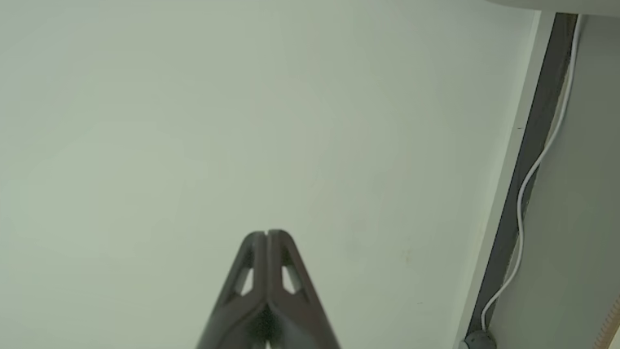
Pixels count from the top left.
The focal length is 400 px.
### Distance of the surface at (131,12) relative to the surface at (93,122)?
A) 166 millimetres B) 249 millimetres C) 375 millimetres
A

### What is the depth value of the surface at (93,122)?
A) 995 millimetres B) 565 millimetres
B

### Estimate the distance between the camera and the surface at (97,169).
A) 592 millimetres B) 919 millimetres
A

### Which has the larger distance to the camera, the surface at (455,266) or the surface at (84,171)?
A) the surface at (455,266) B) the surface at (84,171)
A

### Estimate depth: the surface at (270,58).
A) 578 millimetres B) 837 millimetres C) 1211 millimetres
A

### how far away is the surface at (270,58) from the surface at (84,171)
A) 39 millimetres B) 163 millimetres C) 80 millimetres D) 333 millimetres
D

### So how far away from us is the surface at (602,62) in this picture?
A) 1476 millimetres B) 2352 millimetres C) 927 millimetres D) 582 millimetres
D

